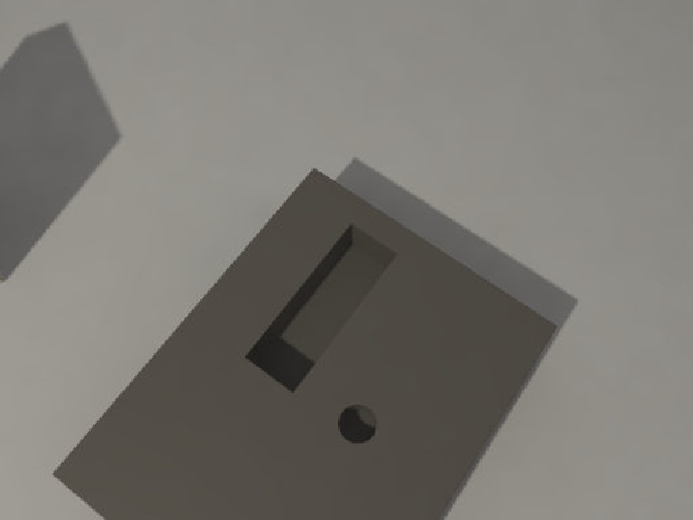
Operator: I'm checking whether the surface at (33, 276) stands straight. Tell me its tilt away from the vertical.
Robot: 90°
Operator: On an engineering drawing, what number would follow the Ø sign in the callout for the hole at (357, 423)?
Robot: 1.4 centimetres
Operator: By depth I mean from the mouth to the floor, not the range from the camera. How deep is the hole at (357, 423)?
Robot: 1.3 centimetres
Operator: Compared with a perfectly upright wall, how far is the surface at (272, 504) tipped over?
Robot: 90°
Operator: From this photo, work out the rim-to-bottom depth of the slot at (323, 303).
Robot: 2.1 centimetres
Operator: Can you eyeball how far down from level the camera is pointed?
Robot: 68°
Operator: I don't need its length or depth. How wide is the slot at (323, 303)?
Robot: 2.3 centimetres
